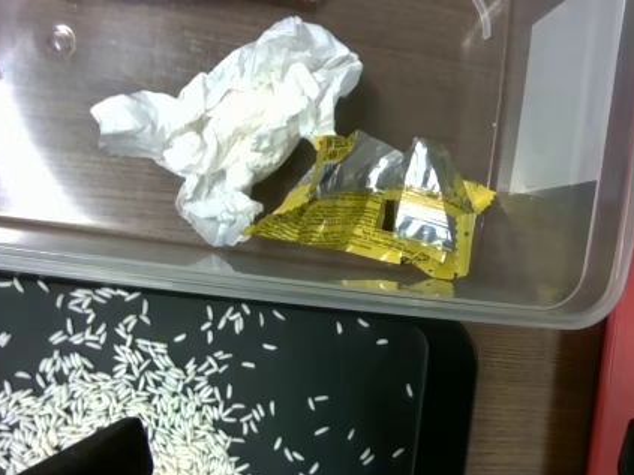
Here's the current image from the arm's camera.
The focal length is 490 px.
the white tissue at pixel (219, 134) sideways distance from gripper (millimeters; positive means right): -67
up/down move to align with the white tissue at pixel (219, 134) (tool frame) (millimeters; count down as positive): -36
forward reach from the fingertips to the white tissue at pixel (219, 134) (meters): 0.126
